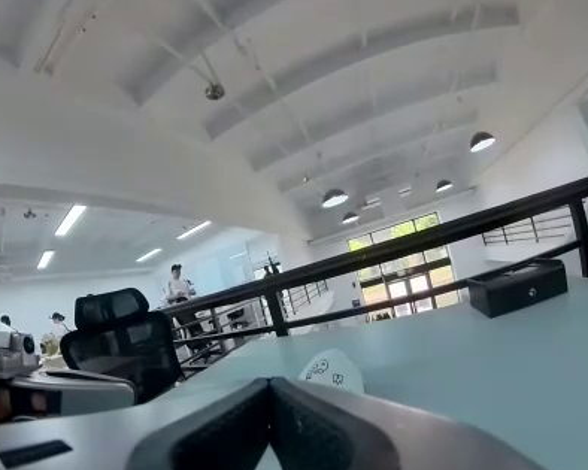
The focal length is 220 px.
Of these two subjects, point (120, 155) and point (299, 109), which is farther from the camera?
point (299, 109)

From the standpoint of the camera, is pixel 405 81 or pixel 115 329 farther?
pixel 405 81

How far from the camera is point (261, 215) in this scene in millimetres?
4858

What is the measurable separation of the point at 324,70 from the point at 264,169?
2423mm

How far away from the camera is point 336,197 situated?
440.2 cm

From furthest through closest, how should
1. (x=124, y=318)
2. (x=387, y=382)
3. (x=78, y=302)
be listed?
(x=124, y=318) > (x=78, y=302) > (x=387, y=382)

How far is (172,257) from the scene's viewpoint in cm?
545.0

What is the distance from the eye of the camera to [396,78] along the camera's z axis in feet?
11.75

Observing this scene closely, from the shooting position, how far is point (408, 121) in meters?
4.56

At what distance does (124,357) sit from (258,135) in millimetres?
4263

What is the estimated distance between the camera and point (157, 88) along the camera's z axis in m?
2.33

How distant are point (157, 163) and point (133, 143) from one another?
0.40 metres

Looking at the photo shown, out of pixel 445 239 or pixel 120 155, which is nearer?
pixel 445 239

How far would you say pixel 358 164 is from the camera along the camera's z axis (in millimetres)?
5733

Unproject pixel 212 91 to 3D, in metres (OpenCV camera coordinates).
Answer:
(-0.770, -1.454, 2.023)

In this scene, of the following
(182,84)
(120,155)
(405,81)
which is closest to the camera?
(120,155)

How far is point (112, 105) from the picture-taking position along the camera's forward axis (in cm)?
207.3

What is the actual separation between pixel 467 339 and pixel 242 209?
4.12 metres

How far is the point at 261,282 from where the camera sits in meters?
1.00

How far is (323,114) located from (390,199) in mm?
3307

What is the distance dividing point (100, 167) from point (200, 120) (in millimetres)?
2012

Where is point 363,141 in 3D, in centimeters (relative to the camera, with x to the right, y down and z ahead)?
(156.8, -212.6, 496.6)

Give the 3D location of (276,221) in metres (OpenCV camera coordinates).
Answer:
(-0.408, -0.326, 5.454)
